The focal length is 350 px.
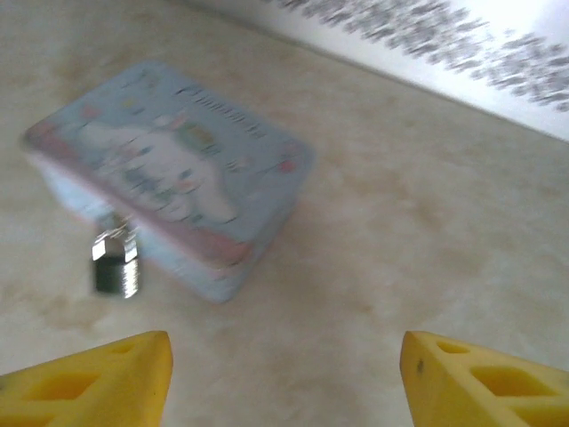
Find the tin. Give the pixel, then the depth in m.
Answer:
(179, 190), 0.232 m

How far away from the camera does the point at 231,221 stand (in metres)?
0.226

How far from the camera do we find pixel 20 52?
381 millimetres

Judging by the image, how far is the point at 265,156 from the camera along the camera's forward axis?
26.2 cm

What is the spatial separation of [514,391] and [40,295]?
11.28 inches

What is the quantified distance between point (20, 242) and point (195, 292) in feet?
0.462

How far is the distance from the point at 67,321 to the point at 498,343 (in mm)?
342

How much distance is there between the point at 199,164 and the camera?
0.809 feet

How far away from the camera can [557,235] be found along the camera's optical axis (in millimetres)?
381

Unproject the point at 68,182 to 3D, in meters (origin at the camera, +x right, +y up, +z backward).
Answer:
(-0.145, 0.023, -0.233)

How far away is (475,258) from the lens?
0.342m

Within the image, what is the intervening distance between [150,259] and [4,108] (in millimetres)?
227

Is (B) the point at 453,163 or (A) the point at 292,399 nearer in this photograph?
(A) the point at 292,399

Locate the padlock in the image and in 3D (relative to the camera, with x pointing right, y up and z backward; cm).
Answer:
(116,261), at (-11.8, -3.1, -24.4)

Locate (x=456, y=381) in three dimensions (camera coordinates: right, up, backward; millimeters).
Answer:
(33, -31, -66)

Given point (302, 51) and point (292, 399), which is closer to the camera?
point (292, 399)

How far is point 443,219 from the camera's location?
362 mm

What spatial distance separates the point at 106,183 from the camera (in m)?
0.224

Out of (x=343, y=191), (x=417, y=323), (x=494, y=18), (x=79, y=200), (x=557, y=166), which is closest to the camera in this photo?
(x=79, y=200)
